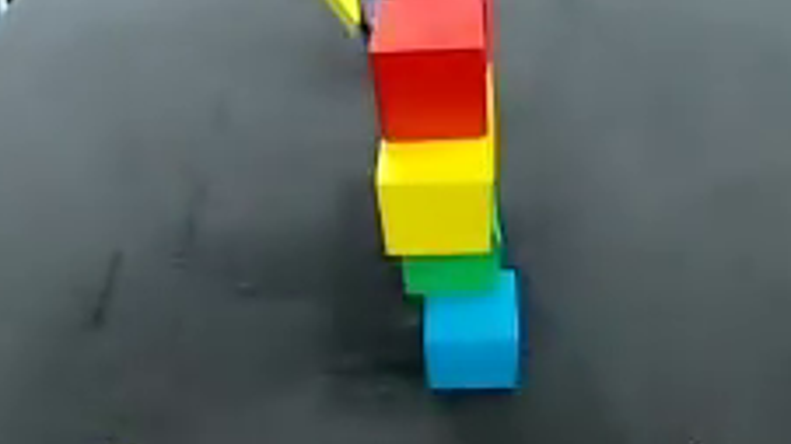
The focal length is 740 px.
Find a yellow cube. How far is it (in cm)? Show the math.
Location: (432, 187)
Opposite edges: (380, 201), (492, 193)
Apparent size = sqrt((492 - 380)^2 + (201 - 193)^2) = 112 px
True size ≈ 3.0 cm
Depth = focal length * true size / apparent size = 740 * 3.0 / 112 = 19.8 cm
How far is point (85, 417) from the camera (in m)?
0.25
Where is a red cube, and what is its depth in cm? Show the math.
Location: (425, 47)
Opposite edges: (372, 66), (488, 66)
Apparent size = 488 - 372 = 116 px
True size ≈ 3.0 cm
Depth = focal length * true size / apparent size = 740 * 3.0 / 116 = 19.1 cm
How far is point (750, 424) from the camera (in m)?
0.23
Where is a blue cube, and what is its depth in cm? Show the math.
Location: (474, 333)
Opposite edges: (425, 330), (519, 330)
Apparent size = 519 - 425 = 94 px
True size ≈ 3.0 cm
Depth = focal length * true size / apparent size = 740 * 3.0 / 94 = 23.6 cm
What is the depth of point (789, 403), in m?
0.23
